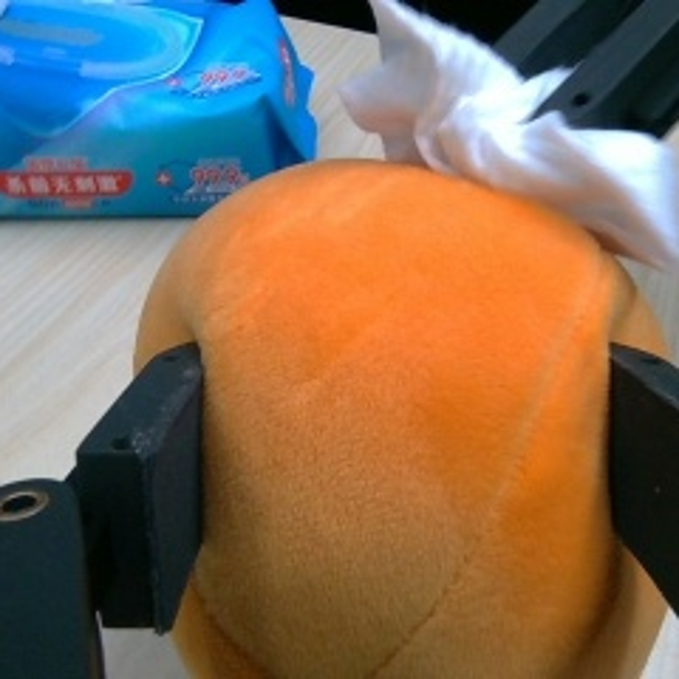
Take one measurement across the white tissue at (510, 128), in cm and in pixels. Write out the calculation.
True size ≈ 5.5 cm
Edges: (370, 71), (676, 197)
Size in the image = sqrt((676 - 370)^2 + (197 - 71)^2) = 331 px
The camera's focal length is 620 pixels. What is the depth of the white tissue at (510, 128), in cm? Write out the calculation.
Depth = focal length * true size / size in the image = 620 * 5.5 / 331 = 10.3 cm
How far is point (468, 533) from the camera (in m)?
0.07
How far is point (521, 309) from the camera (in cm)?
8.1
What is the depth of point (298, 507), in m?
0.07
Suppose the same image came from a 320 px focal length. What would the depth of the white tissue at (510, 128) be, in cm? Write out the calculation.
Depth = focal length * true size / size in the image = 320 * 5.5 / 331 = 5.3 cm
